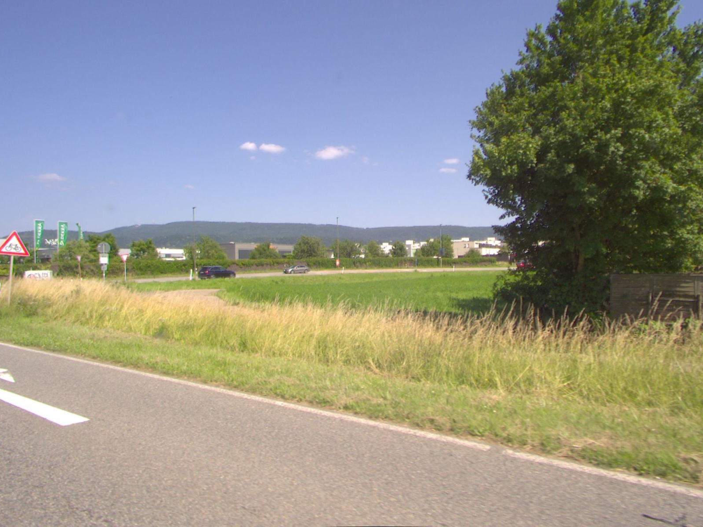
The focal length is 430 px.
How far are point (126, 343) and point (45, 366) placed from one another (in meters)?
1.76

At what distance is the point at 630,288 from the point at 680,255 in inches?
56.5

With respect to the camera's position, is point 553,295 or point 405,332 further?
point 553,295

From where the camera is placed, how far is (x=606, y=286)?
40.0 feet

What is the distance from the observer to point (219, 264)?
72.2 metres

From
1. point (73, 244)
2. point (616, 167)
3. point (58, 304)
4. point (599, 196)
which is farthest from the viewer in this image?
point (73, 244)

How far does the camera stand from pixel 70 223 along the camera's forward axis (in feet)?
259

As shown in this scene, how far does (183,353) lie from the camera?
25.8 feet

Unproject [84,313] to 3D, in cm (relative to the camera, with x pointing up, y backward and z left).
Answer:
(-145, -1327, 788)

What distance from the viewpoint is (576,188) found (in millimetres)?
9366

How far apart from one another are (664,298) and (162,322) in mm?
12946

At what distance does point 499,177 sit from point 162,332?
28.8ft

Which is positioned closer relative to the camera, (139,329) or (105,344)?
(105,344)

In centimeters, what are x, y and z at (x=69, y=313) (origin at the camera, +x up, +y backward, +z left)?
(-149, -1387, 869)

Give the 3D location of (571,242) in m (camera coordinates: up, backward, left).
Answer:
(0.54, -11.14, -5.86)

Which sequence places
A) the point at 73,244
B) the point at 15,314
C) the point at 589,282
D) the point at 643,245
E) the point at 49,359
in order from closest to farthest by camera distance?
1. the point at 49,359
2. the point at 643,245
3. the point at 589,282
4. the point at 15,314
5. the point at 73,244

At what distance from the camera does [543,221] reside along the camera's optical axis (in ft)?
38.3

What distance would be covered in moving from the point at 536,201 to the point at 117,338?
1047cm

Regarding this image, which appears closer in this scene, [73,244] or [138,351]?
[138,351]

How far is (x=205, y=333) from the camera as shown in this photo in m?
10.0

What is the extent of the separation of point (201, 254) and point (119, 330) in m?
68.8

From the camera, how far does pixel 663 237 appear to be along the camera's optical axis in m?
10.1

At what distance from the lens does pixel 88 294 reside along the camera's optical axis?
44.9 feet
